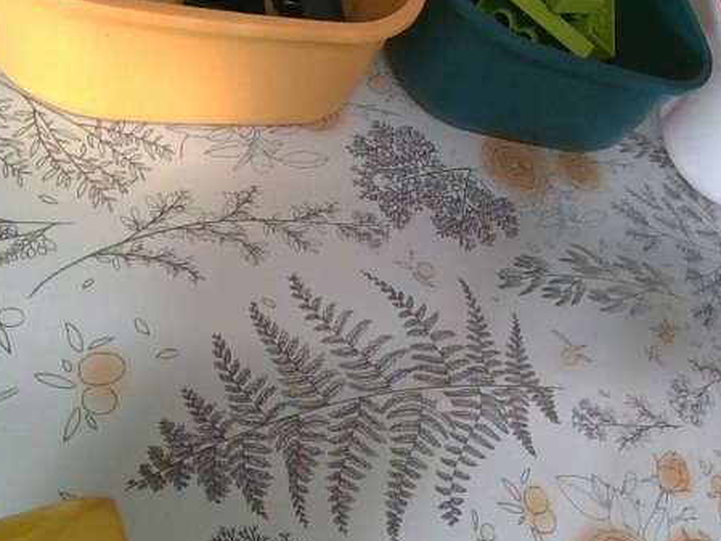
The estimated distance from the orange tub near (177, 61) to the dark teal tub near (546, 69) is 0.15 m.
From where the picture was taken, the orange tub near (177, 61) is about 0.21 m away.
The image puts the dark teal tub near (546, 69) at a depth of 0.26 m.
